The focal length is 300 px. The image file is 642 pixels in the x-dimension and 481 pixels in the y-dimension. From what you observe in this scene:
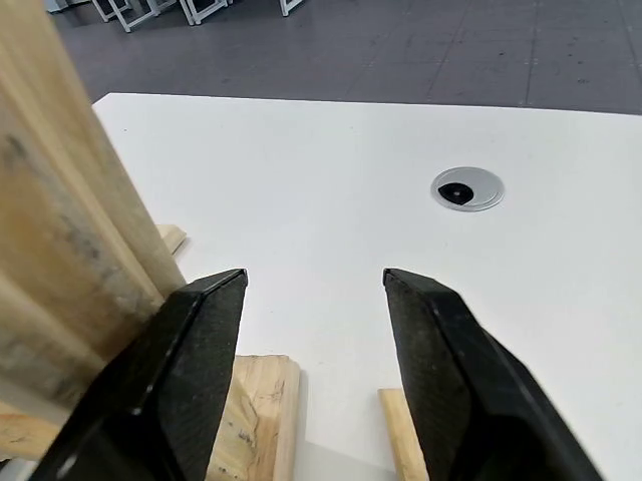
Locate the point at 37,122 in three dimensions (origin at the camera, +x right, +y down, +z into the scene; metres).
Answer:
(-0.048, -0.023, 0.051)

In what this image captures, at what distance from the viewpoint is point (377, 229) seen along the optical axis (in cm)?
27.2

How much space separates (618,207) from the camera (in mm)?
240

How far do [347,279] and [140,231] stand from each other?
0.621 ft

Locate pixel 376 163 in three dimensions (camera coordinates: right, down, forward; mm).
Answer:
(63, -103, 326)

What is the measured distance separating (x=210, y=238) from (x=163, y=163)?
17.8 cm

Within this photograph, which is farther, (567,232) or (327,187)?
(327,187)

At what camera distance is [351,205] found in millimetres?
296

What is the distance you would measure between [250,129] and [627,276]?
41.7cm

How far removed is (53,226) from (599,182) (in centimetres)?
35.6

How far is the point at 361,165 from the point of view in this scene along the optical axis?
0.330 meters

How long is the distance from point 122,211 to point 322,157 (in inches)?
12.12

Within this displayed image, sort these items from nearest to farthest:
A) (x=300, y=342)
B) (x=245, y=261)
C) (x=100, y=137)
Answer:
(x=100, y=137) < (x=300, y=342) < (x=245, y=261)

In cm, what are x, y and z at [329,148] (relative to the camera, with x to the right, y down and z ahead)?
(1.4, -13.1, 35.8)

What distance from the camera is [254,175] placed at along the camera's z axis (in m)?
0.355

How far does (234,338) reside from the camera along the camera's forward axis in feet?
0.307

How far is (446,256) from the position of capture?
0.799ft

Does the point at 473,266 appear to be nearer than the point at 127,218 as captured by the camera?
No

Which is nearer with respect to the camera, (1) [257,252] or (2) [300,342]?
(2) [300,342]

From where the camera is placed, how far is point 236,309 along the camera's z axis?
0.309ft

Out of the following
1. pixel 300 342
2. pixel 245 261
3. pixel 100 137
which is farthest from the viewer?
pixel 245 261

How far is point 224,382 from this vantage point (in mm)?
83

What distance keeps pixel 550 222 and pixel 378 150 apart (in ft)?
0.581
